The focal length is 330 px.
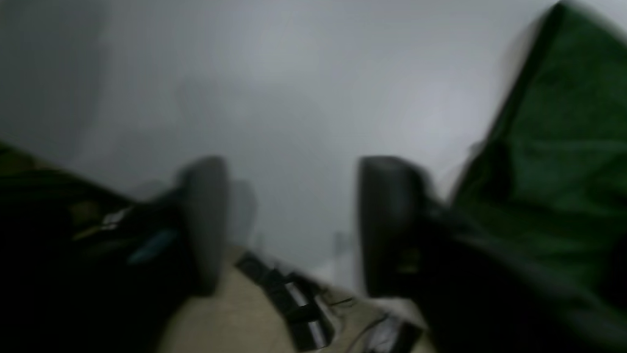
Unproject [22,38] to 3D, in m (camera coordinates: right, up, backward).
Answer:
(-0.182, 0.086, -0.202)

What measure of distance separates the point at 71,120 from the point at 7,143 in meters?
0.043

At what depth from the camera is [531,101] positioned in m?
0.220

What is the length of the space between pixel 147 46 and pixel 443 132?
197 millimetres

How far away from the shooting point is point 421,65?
0.220 m

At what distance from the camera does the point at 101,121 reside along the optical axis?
207mm

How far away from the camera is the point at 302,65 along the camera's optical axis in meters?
0.219

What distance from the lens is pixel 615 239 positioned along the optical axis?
0.726 ft

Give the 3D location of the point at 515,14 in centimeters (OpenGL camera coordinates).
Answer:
(12.8, 10.3, -22.1)

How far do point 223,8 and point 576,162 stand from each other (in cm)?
24.8

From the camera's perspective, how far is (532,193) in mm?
218

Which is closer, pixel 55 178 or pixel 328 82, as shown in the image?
pixel 328 82

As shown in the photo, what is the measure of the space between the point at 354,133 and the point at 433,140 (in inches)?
2.01

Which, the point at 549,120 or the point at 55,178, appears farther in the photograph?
the point at 55,178

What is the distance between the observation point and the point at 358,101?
21.9 centimetres

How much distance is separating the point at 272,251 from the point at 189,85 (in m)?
0.121

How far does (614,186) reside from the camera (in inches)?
8.74

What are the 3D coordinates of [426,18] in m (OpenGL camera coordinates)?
(0.072, 0.100, -0.220)

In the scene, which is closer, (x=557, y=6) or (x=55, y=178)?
(x=557, y=6)

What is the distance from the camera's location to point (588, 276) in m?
0.222

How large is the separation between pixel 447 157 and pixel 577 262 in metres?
0.112
